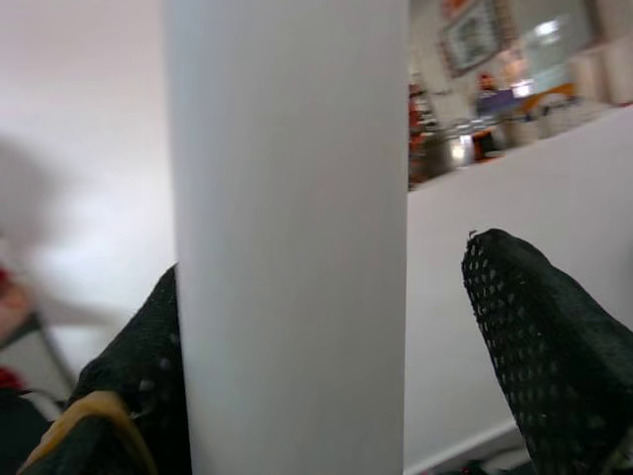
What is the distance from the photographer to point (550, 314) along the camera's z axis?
64 millimetres

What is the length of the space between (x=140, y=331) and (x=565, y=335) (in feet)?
0.206

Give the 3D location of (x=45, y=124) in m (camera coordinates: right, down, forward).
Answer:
(-0.534, -0.206, 0.778)

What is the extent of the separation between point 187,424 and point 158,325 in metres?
0.015

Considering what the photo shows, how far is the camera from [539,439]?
0.063 metres

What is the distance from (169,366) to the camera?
56 mm

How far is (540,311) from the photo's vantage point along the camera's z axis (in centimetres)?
6.5

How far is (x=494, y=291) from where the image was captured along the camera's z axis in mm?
78

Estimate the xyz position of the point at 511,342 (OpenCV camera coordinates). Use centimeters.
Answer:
(3.4, 2.0, 7.1)

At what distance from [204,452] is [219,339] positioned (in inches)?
0.63

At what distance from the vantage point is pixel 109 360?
55mm

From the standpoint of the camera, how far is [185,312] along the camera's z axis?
0.209ft

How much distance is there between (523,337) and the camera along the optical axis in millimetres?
68

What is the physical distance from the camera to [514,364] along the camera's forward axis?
0.070 metres

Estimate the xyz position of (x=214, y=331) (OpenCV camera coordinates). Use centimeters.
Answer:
(-1.6, 1.5, 6.0)

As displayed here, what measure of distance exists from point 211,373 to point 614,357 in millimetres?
57

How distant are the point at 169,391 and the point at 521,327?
0.188ft
